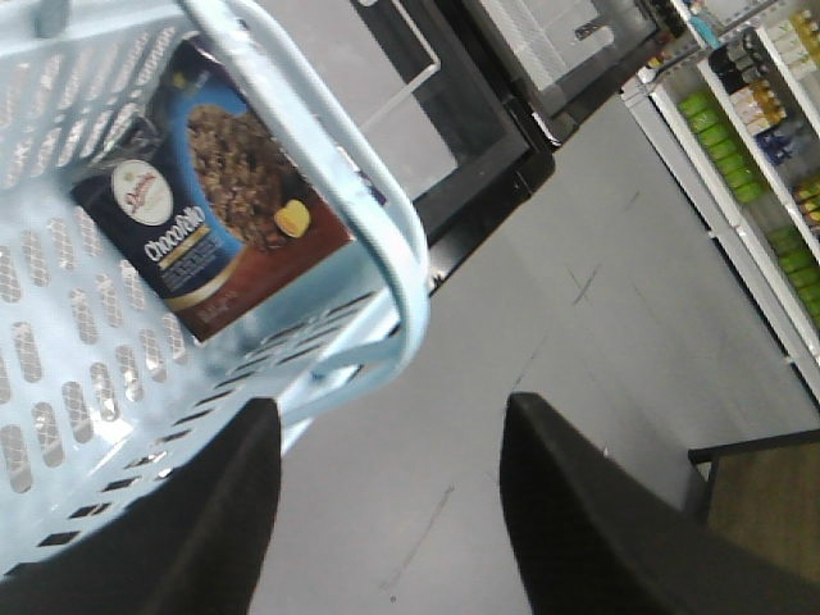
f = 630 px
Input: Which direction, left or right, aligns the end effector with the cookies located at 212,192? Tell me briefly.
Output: Confirmed: left.
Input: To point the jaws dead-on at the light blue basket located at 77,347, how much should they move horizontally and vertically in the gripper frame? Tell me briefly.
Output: Shift 18.2cm left and 10.2cm down.
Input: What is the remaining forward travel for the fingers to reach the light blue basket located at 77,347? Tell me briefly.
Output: 23.3cm along the approach axis.
